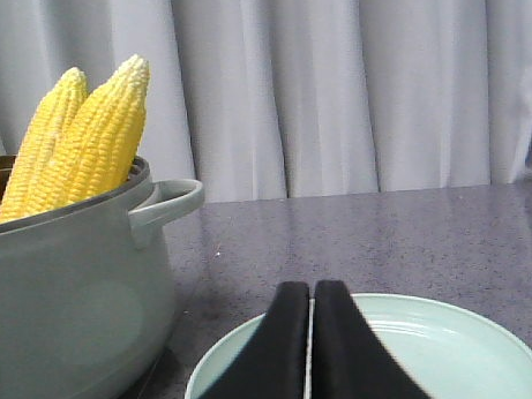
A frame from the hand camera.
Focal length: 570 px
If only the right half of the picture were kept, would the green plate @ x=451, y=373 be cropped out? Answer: no
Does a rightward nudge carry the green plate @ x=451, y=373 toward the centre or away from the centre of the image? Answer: away from the centre
